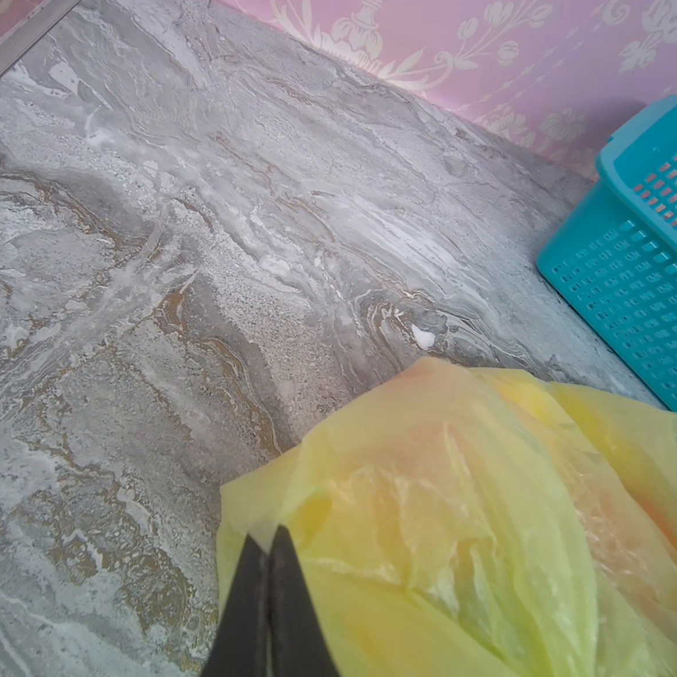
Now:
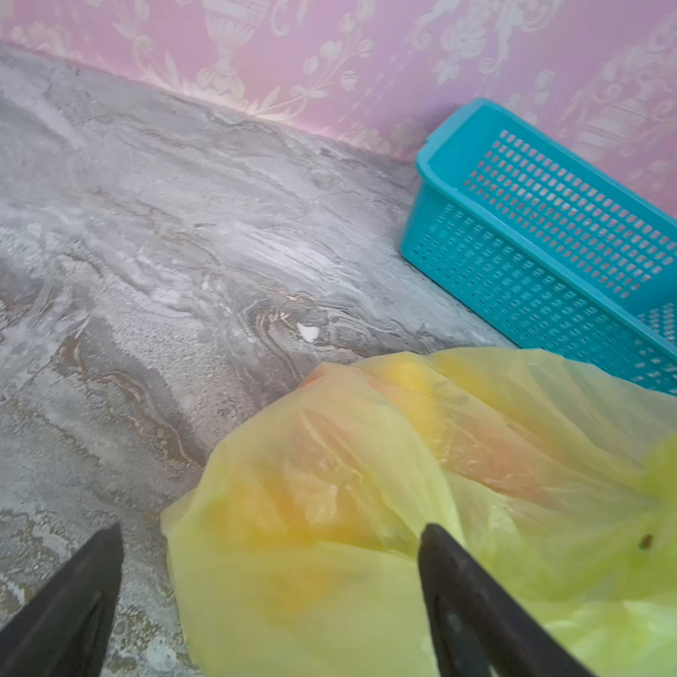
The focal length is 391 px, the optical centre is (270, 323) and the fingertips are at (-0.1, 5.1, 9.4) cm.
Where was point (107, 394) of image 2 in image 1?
[205, 362]
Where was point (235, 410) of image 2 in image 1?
[335, 409]
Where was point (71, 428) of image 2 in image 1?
[166, 390]
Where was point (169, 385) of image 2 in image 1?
[269, 366]
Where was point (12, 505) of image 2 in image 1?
[100, 461]
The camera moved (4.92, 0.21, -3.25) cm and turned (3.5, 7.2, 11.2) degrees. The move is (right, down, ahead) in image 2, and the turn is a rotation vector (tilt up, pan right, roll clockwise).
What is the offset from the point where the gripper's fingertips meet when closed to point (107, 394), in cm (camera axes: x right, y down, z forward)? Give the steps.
Match in image 1: (205, 362)
Lens distortion: small
Without the rotation = (205, 362) rotated by (-3.5, -7.2, -11.2) degrees = (164, 405)
Disparity in x = 164 − 107 = 57 px
Pixels from centre = 164 − 270 = -106 px
Depth = (focal length × move right − pixels from centre × move ahead) / disparity = (391 × 4.92 − (-106) × (-3.25)) / 57 = (1923.72 − 344.5) / 57 = 1579.22 / 57 = 27.7 cm
Right of the camera ≈ -11.5 cm
Down from the camera ≈ 4.7 cm
From the fingertips = (right, down, depth) − fingertips = (-11.5, 4.7, 27.7) − (-0.1, 5.1, 9.4) = (-11.4, -0.4, 18.3) cm
Would the fingertips close on that exact spot? no
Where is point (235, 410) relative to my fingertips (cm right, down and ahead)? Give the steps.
Match in image 1: (335, 409)
Lens distortion: small
Without the rotation = (335, 409) rotated by (-3.5, -7.2, -11.2) degrees = (304, 423)
Disparity in x = 304 − 235 = 69 px
Pixels from centre = 304 − 270 = 34 px
Depth = (focal length × move right − pixels from centre × move ahead) / disparity = (391 × 4.92 − 34 × (-3.25)) / 69 = (1923.72 − (-110.5)) / 69 = 2034.22 / 69 = 29.5 cm
Right of the camera ≈ -2.6 cm
Down from the camera ≈ 6.1 cm
From the fingertips = (right, down, depth) − fingertips = (-2.6, 6.1, 29.5) − (-0.1, 5.1, 9.4) = (-2.5, 1.0, 20.1) cm
Would the fingertips close on that exact spot? no
